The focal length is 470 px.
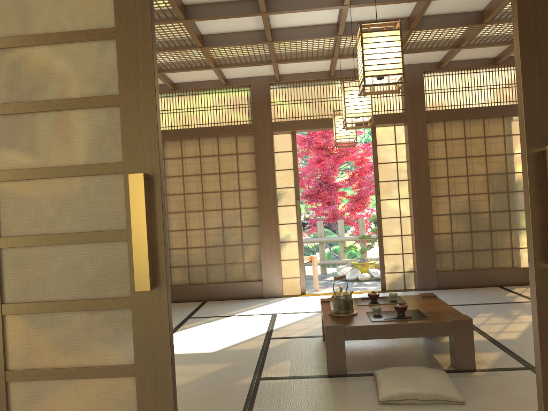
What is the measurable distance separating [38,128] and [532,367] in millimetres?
3328

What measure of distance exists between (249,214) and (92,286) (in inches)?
206

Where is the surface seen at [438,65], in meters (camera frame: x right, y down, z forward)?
(2.17, -1.85, 6.26)

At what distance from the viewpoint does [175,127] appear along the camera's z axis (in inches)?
259

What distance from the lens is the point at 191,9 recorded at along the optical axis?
165 inches

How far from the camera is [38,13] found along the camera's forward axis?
129 cm

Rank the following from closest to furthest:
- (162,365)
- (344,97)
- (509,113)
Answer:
(162,365) < (344,97) < (509,113)

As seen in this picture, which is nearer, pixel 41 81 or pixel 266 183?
pixel 41 81

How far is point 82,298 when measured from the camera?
50.1 inches

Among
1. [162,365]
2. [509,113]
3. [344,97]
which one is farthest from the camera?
[509,113]

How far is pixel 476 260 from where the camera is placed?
20.7 feet

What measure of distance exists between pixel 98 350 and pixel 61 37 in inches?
33.3

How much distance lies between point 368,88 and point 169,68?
2.88m

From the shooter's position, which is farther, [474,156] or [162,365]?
[474,156]

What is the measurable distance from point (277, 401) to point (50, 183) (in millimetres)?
2154

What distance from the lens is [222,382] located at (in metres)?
3.28

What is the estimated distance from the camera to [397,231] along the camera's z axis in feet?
21.2

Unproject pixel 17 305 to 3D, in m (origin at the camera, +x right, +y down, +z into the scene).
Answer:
(-0.69, 0.27, 1.28)

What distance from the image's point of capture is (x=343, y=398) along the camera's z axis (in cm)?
288

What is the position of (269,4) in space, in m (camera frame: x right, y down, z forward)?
(-0.04, -1.76, 4.15)

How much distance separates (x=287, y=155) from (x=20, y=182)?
540 centimetres

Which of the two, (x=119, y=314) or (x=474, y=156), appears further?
(x=474, y=156)

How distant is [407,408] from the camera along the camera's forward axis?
8.86ft
